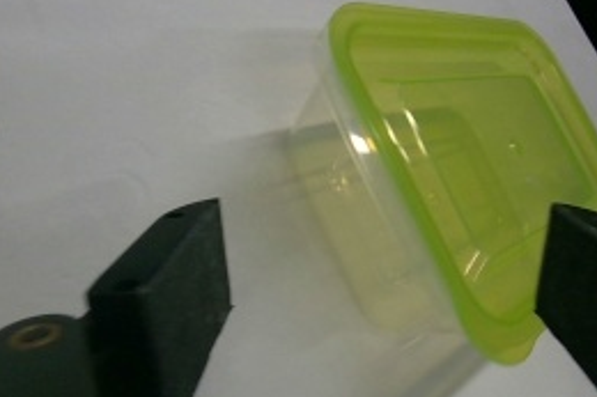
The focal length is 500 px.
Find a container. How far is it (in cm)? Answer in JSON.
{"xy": [435, 235], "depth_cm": 13.1}
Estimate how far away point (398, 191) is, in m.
0.130
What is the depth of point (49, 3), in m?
0.143
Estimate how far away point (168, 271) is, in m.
0.078
